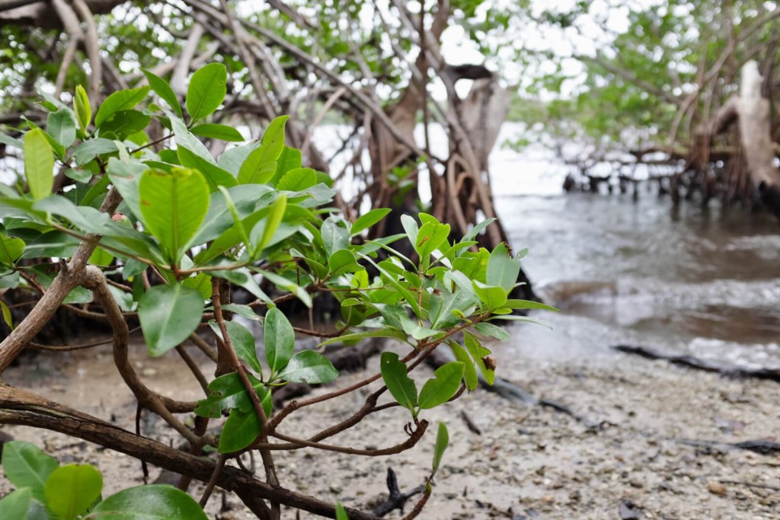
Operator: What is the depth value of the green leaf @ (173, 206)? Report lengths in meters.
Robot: 0.716 m
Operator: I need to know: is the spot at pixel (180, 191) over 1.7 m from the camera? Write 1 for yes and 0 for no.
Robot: 0
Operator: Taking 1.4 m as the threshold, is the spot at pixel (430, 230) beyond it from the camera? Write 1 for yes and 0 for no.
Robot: 0
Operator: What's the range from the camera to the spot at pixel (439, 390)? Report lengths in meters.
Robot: 0.890 m
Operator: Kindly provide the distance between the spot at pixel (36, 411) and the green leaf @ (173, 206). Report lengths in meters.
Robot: 0.305 m
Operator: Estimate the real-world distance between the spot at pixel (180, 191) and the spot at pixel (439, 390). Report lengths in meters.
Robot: 0.348 m
